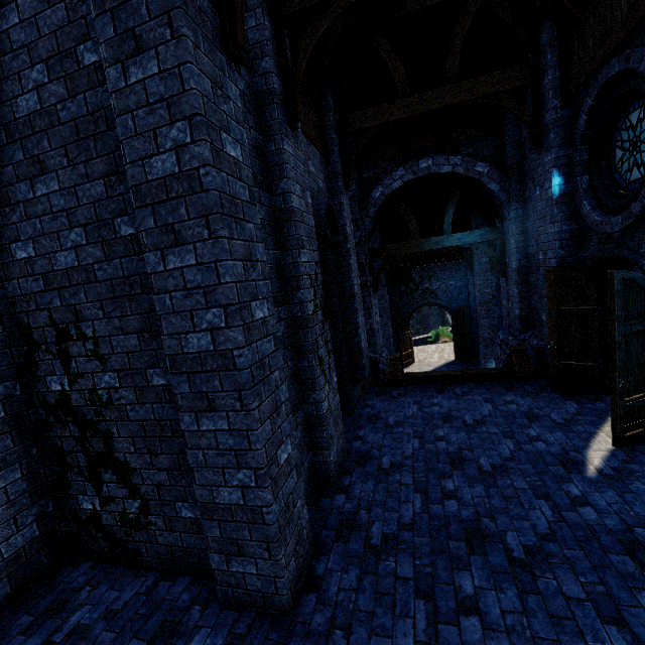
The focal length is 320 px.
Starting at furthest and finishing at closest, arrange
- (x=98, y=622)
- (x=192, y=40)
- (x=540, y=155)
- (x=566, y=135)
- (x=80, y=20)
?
(x=540, y=155) → (x=566, y=135) → (x=98, y=622) → (x=80, y=20) → (x=192, y=40)

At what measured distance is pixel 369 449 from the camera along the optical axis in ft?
19.0

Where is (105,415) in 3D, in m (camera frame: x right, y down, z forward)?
(-2.48, 1.07, 3.69)

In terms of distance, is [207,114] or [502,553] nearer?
[207,114]

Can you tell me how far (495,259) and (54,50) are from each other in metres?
11.4

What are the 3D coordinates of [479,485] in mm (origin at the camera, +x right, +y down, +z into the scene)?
(2183, 2267, 4492)

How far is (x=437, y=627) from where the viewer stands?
2822 mm

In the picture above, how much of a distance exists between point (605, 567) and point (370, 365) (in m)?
6.60

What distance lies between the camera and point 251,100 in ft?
13.4

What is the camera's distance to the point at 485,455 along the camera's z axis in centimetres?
515

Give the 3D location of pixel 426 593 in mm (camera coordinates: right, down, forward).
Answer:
(1012, 2625, 3129)

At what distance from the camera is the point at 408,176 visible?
33.6 ft

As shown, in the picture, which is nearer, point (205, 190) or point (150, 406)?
point (205, 190)

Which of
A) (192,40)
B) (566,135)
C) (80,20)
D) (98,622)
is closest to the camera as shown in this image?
(192,40)

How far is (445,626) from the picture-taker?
2.82 meters

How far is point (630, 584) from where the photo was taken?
9.66ft

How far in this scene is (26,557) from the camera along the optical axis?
385 centimetres

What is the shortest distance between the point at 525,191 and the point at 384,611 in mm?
10204

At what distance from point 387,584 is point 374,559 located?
12.1 inches

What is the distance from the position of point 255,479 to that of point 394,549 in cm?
198

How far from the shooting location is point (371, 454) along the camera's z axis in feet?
18.5

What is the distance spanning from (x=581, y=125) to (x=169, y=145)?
23.8 ft

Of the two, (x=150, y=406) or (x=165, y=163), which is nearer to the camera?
(x=165, y=163)
